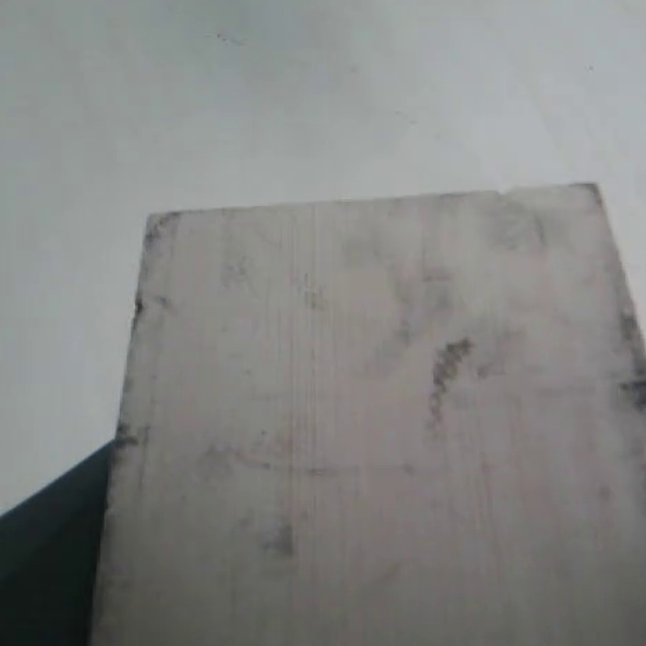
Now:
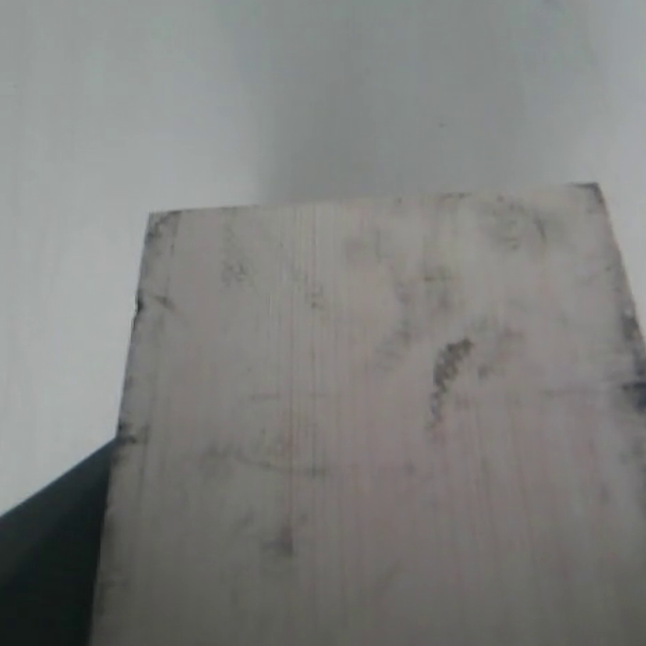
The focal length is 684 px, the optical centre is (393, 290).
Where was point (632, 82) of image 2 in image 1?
[533, 169]
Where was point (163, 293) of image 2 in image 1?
moved
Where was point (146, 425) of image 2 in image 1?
moved
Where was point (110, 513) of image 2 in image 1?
on the gripper
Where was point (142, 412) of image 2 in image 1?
moved
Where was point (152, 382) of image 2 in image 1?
moved
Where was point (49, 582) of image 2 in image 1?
on the gripper
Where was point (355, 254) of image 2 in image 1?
moved
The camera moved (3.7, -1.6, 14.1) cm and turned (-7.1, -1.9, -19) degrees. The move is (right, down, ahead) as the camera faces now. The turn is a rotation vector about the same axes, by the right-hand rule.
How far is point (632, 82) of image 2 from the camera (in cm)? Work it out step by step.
In image 1: (533, 169)
Lens distortion: small
With the camera's turn undone = (533, 169) rotated by (7.1, 1.9, 19) degrees = (608, 138)
Disparity in y = 138 − 82 = 56 px
Pixels from centre = 138 − 290 = -152 px
Depth = (focal length × move down − pixels from centre × move ahead) / disparity = (684 × (-1.6) − (-152) × 14.1) / 56 = (-1094.4 − (-2143.2)) / 56 = 1048.8 / 56 = 18.7 cm
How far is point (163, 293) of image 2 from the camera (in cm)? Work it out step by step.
In image 1: it moved, so can't triangulate
Depth by eye ≈ 10.0 cm
